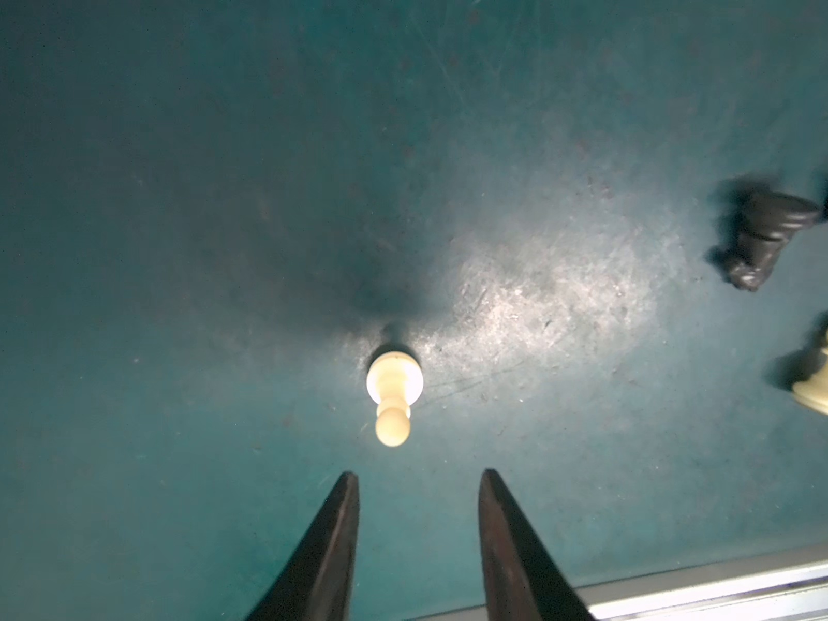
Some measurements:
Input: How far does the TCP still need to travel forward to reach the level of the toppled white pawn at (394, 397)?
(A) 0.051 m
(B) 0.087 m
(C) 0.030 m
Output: C
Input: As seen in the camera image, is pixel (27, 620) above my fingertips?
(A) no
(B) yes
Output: A
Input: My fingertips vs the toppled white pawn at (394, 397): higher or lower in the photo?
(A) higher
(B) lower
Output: B
